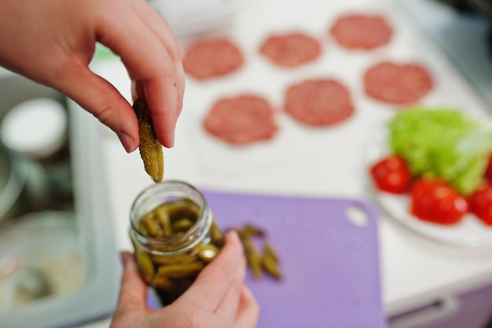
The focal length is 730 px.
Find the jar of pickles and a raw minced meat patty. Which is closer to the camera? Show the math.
Jar of pickles: at (172, 236), depth ~ 56.5 cm
Raw minced meat patty: at (241, 119), depth ~ 90.4 cm
Depths: 56.5 < 90.4
Closer: jar of pickles
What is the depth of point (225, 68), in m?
0.980
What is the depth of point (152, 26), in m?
0.443
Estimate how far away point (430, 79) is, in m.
0.945
